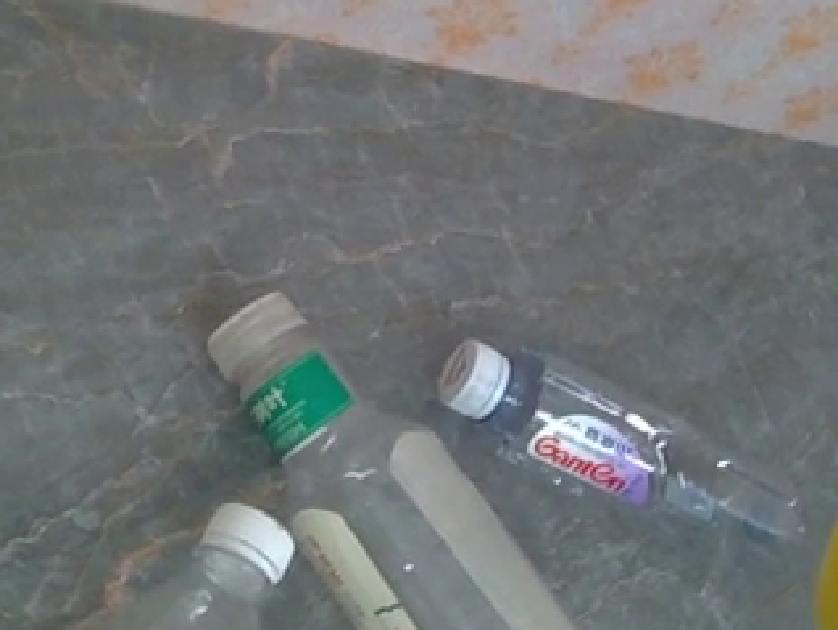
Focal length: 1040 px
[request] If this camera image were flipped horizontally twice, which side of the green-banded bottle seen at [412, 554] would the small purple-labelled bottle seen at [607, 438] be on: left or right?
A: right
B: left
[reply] A
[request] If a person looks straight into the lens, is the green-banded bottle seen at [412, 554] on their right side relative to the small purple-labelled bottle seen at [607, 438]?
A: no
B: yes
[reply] B
